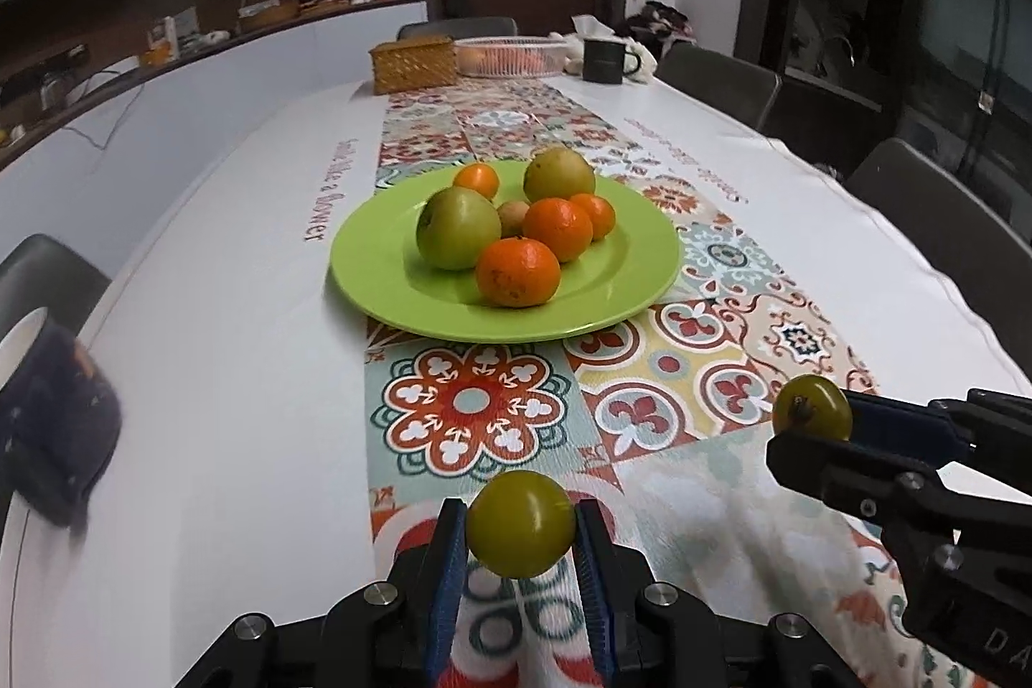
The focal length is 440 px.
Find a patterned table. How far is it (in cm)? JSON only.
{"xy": [237, 371], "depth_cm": 20.9}
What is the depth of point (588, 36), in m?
0.730
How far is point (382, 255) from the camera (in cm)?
25.2
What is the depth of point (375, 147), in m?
0.427
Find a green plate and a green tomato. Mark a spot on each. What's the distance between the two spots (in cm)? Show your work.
Green plate: at (396, 291), depth ≈ 22.7 cm
Green tomato: at (520, 533), depth ≈ 10.5 cm
Gap in the image plane ≈ 11.2 cm
Depth gap = 22.7 - 10.5 = 12.2 cm
Total distance = √(gap in the image plane² + depth gap²) = √(11.2² + 12.2²) = 16.6 cm
